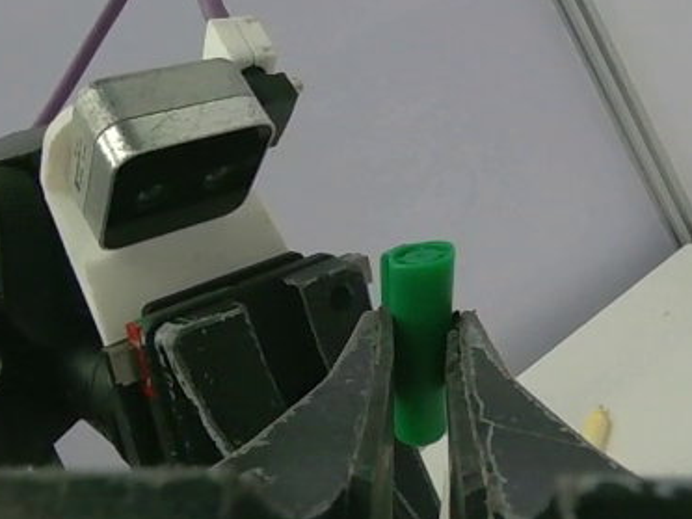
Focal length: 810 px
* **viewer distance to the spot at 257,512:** 1.6 inches
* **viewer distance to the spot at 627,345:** 31.9 inches
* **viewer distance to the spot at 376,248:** 34.4 inches
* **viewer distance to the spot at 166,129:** 7.4 inches
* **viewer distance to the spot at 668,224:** 38.0 inches
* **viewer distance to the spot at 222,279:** 8.9 inches
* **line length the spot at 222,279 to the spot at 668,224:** 33.8 inches
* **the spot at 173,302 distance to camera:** 8.6 inches
